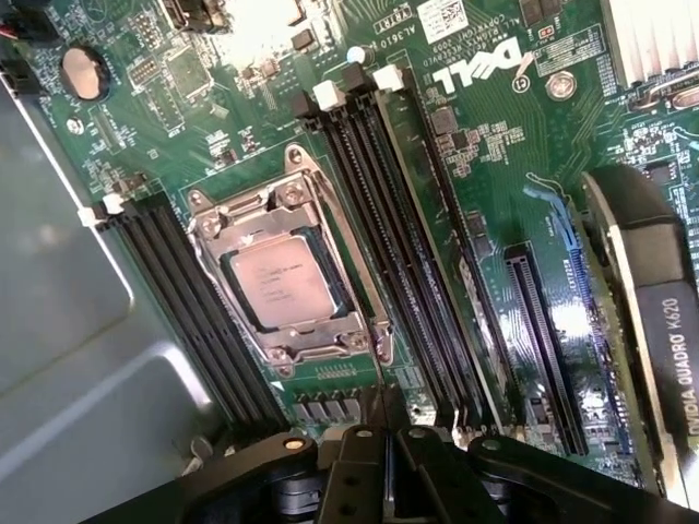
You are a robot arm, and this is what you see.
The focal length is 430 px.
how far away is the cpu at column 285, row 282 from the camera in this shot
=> Roughly 18.6 cm.
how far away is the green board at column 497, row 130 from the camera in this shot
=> Roughly 14.0 cm.
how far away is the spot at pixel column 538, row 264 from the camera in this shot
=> Roughly 15.4 cm.
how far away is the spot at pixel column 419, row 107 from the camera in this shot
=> Roughly 14.1 cm.
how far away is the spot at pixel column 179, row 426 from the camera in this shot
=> Roughly 23.9 cm.
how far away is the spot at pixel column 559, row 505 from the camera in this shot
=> Roughly 8.0 cm.
